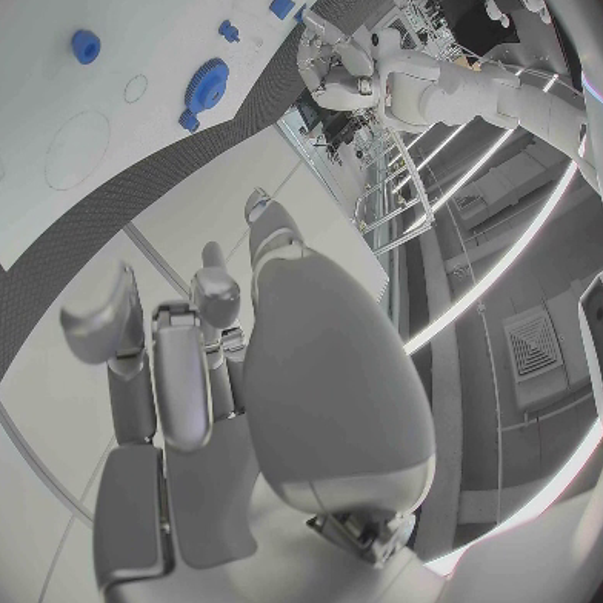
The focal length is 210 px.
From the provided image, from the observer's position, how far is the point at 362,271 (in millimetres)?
1502

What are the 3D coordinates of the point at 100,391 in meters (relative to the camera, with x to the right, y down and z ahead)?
(-1.151, 0.450, 0.811)

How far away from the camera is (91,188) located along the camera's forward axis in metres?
0.135

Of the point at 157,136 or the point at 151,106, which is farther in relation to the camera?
the point at 157,136

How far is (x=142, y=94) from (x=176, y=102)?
62 millimetres

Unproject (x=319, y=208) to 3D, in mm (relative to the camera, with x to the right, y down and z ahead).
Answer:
(124, -489, 1325)

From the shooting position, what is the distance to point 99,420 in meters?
0.787

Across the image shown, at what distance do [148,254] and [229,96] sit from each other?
0.728 m

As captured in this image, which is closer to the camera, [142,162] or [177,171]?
[142,162]

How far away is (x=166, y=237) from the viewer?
800 millimetres

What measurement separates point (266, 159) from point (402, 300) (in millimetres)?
2476

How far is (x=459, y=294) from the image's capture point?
2569 mm

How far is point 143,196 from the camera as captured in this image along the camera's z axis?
0.274 meters

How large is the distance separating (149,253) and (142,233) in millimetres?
85

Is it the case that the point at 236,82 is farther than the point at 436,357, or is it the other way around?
the point at 436,357

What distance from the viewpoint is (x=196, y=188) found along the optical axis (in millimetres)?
916

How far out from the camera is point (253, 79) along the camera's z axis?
0.914 ft

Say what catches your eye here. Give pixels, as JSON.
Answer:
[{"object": "board", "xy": [19, 105]}]
